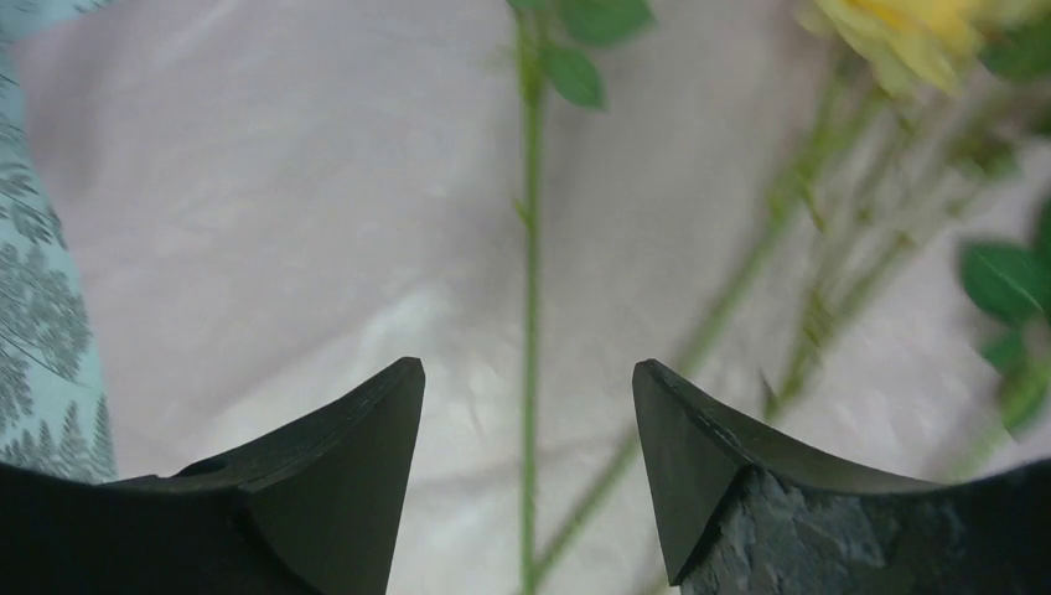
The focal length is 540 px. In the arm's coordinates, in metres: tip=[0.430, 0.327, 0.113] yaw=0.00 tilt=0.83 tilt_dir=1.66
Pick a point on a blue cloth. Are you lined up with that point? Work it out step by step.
Blue cloth: pixel (56, 443)
Going straight down, the gripper lands at: (550, 330)
Error right in the picture ≈ -0.265 m
Error up in the picture ≈ -0.063 m
Picture right, in the arm's axes = (cos(yaw), sin(yaw)) = (cos(0.00), sin(0.00)) = (1.000, 0.000)
Picture up, in the arm's axes = (-sin(yaw), cos(yaw)) = (0.000, 1.000)
Move = error right × picture right + error up × picture up = -0.265 × (1.000, 0.000) + (-0.063) × (0.000, 1.000) = (-0.265, -0.063) m
Goal = tip + move = (0.430, 0.327) + (-0.265, -0.063) = (0.165, 0.264) m
Distance to move = √((-0.265)² + (-0.063)²) = 0.272 m
Lined up (within 0.02 m)? 0.272 ≥ 0.02, so no
